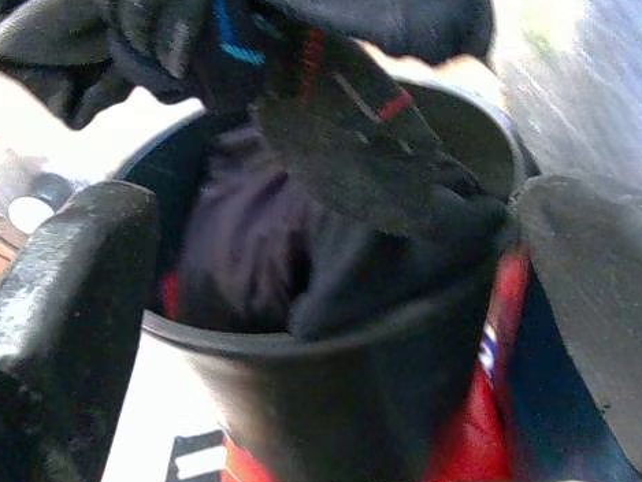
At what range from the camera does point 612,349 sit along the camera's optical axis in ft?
0.258

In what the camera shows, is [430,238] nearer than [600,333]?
No

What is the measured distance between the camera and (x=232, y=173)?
42.9cm

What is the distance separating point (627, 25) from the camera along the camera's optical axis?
165 millimetres

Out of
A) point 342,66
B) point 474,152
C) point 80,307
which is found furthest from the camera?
point 474,152

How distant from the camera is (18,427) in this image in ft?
0.186

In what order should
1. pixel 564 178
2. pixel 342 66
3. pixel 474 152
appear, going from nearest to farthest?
pixel 564 178
pixel 342 66
pixel 474 152

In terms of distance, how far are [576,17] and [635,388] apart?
15.6cm

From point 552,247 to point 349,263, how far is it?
6.35 inches

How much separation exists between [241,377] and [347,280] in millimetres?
89

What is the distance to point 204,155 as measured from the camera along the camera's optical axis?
1.551 ft

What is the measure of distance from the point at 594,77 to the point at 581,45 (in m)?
0.012

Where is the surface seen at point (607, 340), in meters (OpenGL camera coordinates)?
(0.040, -0.014, -0.080)

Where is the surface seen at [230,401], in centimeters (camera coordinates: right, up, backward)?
(-5.7, -10.0, -34.3)

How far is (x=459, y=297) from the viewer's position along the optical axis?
26.9cm

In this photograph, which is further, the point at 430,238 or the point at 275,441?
the point at 275,441

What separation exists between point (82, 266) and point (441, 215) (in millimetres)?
206

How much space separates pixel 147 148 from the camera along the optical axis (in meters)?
0.452

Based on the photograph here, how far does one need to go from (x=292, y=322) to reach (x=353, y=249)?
48 millimetres

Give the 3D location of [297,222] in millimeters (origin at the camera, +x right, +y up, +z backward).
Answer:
(-13, 10, -306)

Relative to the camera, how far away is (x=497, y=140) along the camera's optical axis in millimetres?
338

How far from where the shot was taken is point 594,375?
8.4cm

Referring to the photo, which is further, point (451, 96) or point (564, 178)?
point (451, 96)
